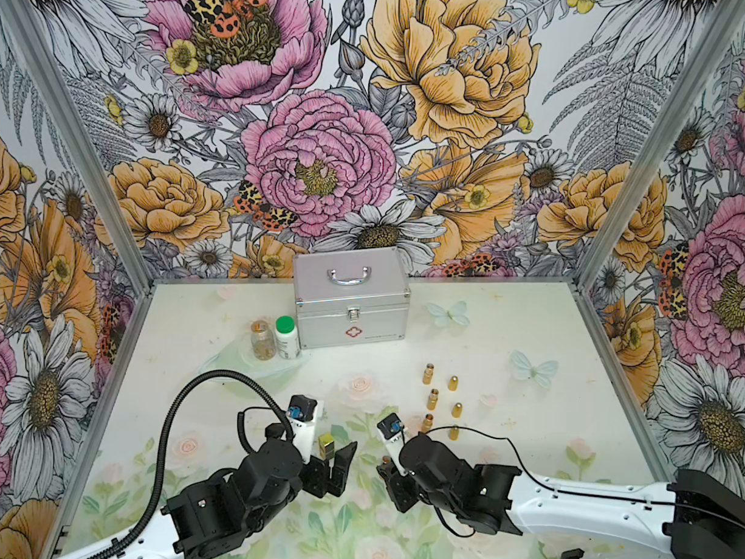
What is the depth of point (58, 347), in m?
0.913
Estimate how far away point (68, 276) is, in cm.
94.4
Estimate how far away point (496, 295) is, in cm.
122.4
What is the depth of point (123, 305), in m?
1.184
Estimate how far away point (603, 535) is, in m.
0.514
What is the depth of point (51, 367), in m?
0.891
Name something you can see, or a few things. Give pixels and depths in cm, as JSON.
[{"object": "clear jar brown contents", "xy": [263, 343], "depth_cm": 105.5}, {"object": "white bottle green cap", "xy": [286, 326], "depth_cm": 101.7}]
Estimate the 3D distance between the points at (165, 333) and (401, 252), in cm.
63.2
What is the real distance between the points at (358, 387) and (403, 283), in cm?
25.4
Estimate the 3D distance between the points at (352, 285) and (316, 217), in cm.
21.7
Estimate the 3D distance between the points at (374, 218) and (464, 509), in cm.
72.1
